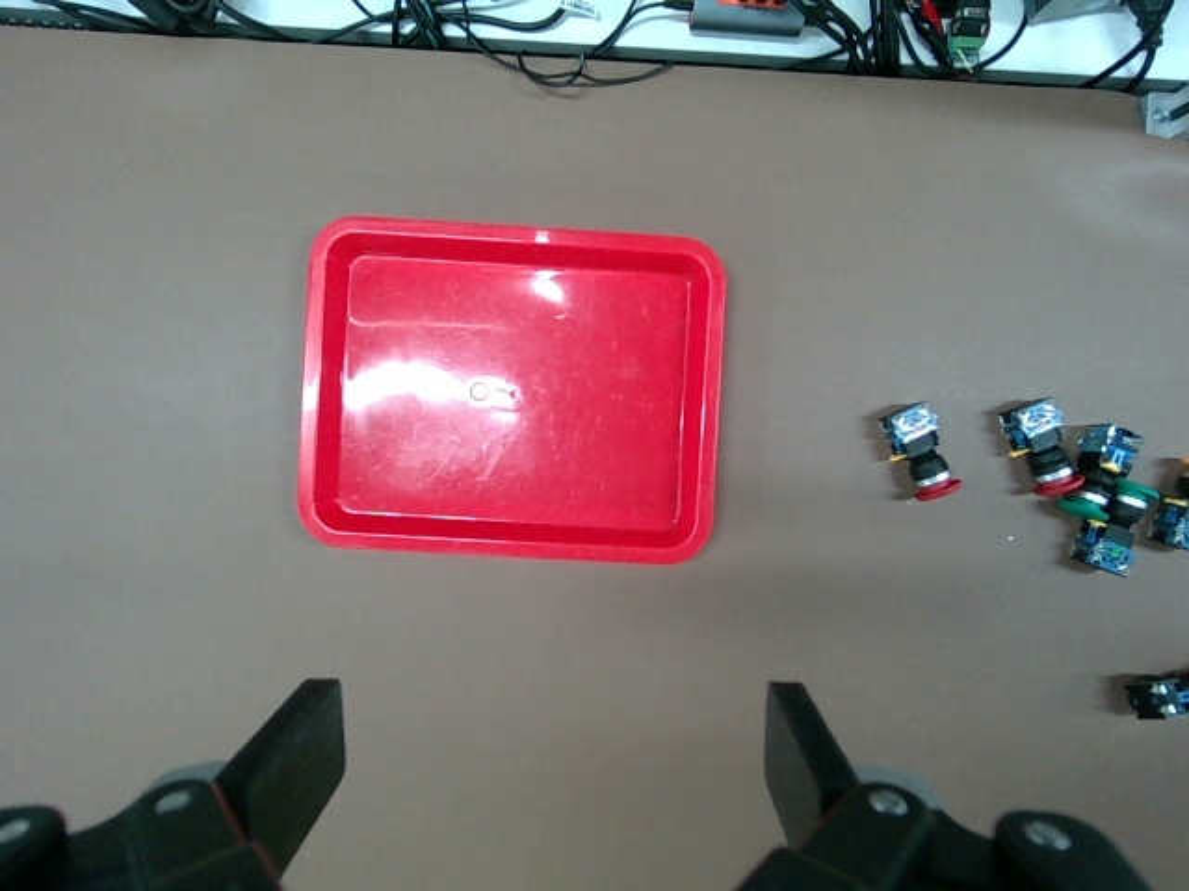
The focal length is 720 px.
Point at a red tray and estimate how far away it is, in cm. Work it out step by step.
Position in the image: (509, 400)
Opposite edges: (305, 378), (718, 403)
Apparent span = √((718 − 305)² + (403 − 378)²) = 414 px
Actual span ≈ 33.0 cm
Distance from the camera = focal length × actual span / apparent span = 720 × 33.0 / 414 = 57.4 cm
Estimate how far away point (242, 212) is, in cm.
59.4
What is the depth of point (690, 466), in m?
0.595
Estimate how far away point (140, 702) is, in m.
0.594
